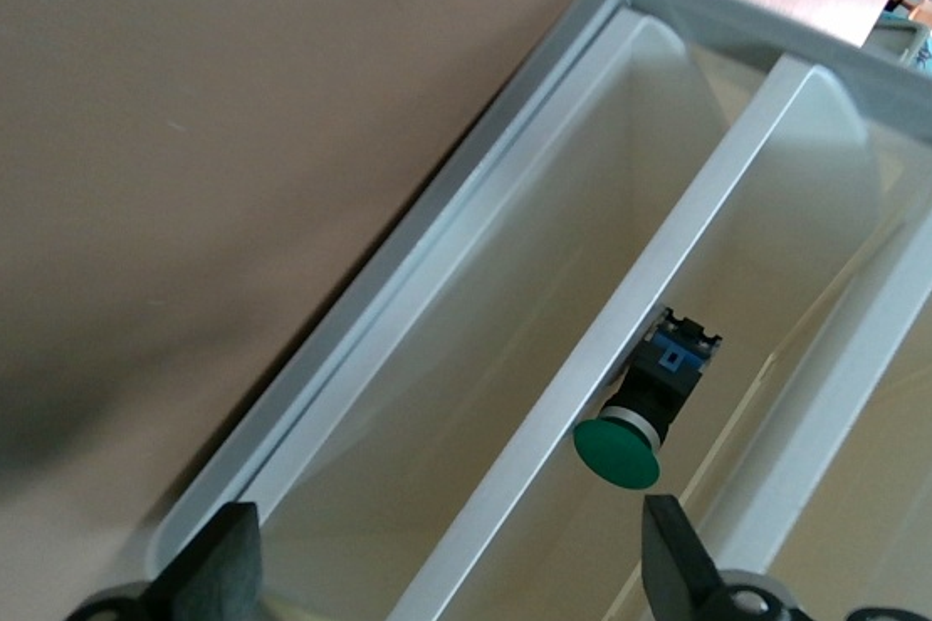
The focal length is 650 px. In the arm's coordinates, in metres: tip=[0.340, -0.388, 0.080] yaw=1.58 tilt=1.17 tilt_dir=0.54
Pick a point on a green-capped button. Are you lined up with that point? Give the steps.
Green-capped button: at (632, 427)
Going straight down, the gripper lands at: (231, 318)
Gap right in the picture: about 0.069 m
Gap up in the picture: about -0.059 m
Picture right, in the arm's axes = (cos(yaw), sin(yaw)) = (cos(1.58), sin(1.58)) = (-0.009, 1.000)
Picture up, in the arm's axes = (-sin(yaw), cos(yaw)) = (-1.000, -0.009)
Move = gap right * picture right + gap up * picture up = 0.069 * (-0.009, 1.000) + (-0.059) * (-1.000, -0.009) = (0.058, 0.070) m
Target = tip + move = (0.340, -0.388) + (0.058, 0.070) = (0.398, -0.318) m
Length of the move = sqrt(0.058^2 + 0.070^2) = 0.091 m
Lined up (within 0.02 m)? 0.091 >= 0.02, so no
